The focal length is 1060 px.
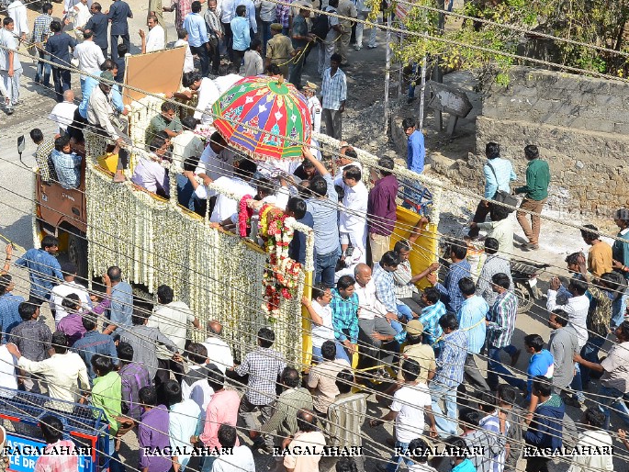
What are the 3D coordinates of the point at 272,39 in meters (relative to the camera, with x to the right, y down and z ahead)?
(-0.64, -2.98, 16.01)

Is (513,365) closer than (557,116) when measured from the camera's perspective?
Yes

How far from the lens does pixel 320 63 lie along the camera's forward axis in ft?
56.0

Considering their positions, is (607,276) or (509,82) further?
(509,82)

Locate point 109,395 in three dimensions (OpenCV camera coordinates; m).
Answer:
(-1.71, 1.33, 8.83)

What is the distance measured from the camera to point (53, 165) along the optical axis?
38.8 feet

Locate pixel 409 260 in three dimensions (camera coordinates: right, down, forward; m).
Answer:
(1.02, 0.26, 11.65)

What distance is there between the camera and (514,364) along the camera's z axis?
10389mm

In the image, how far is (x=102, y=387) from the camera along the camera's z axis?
8810 millimetres

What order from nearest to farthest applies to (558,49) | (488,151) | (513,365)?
(513,365) < (488,151) < (558,49)

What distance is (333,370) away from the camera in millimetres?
9095

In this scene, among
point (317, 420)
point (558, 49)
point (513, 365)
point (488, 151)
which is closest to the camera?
point (317, 420)

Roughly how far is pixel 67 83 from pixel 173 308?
7922mm

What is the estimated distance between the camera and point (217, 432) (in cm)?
857

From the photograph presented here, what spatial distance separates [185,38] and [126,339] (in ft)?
24.4

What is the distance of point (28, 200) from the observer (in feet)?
45.9

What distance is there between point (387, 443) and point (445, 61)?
6.03m

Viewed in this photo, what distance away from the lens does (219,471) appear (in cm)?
820

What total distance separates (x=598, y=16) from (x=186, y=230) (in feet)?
22.7

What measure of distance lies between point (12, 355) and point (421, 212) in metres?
4.48

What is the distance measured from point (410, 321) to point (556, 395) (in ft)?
4.71

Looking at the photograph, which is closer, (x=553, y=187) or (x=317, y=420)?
(x=317, y=420)

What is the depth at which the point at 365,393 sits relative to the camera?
397 inches
